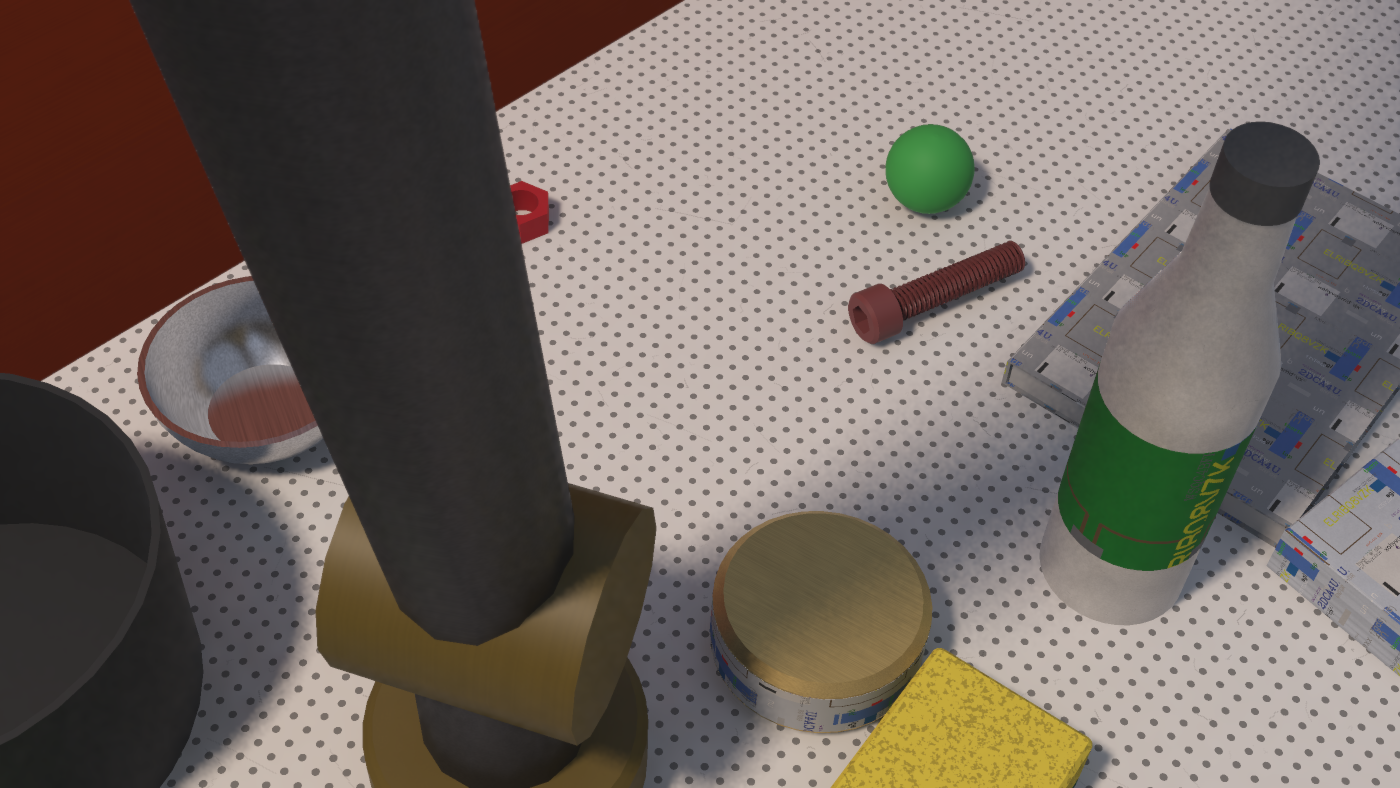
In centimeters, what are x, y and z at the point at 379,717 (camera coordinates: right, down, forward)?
(-11.6, 11.7, 63.1)

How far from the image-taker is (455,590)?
1.615ft

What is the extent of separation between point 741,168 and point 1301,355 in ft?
0.92

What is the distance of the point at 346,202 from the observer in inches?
13.08

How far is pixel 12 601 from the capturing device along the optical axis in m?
0.69

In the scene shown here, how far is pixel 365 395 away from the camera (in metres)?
0.40

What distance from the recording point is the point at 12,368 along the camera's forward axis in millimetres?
1082

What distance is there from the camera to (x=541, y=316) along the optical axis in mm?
803

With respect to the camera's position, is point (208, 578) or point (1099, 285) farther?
point (1099, 285)

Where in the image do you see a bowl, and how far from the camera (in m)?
(225, 378), 0.768 m

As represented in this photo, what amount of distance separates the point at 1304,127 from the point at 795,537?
15.79 inches

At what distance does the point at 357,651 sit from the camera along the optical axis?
545mm

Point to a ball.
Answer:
(929, 168)

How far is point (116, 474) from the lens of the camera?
2.174ft

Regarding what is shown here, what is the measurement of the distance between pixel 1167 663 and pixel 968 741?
0.360 feet

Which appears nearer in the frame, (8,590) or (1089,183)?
(8,590)

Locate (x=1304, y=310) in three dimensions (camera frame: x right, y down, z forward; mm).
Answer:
(277, -38, 801)

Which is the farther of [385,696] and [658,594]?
[658,594]

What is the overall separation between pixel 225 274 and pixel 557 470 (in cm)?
38.3
